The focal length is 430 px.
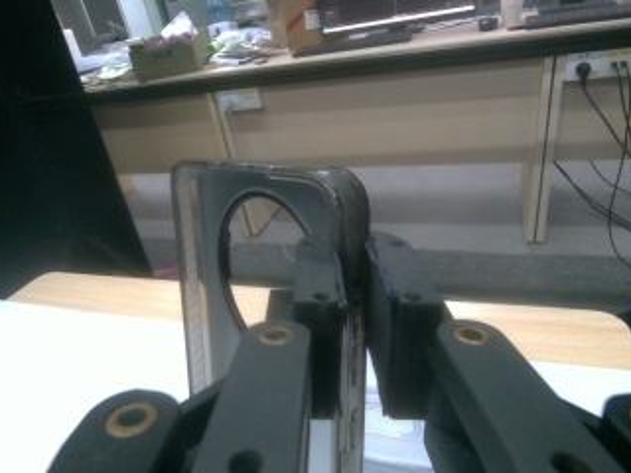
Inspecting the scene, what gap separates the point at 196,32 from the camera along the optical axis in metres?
1.75

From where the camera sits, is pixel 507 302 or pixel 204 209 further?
pixel 507 302

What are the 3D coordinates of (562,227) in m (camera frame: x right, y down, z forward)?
(0.980, -0.035, 1.704)

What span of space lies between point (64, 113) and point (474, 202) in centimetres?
167.6

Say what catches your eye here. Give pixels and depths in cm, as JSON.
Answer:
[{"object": "case", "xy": [217, 286], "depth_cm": 15.2}]

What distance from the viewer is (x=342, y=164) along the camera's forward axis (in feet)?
5.63

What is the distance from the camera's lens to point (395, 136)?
5.196 feet

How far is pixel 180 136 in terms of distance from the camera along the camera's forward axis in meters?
1.83

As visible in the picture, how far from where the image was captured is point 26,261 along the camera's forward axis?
1.44 meters

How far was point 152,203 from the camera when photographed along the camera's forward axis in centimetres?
253.8

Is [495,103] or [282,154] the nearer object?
[495,103]

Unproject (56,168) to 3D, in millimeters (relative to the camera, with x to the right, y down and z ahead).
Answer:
(-866, -227, 1411)

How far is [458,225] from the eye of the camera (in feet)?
6.03

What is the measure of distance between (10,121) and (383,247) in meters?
1.57

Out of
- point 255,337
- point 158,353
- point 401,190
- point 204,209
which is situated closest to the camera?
point 255,337

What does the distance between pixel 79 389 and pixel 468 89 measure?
1.38m

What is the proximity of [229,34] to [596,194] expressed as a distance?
5.863ft

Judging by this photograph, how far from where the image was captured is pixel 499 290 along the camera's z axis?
4.775ft
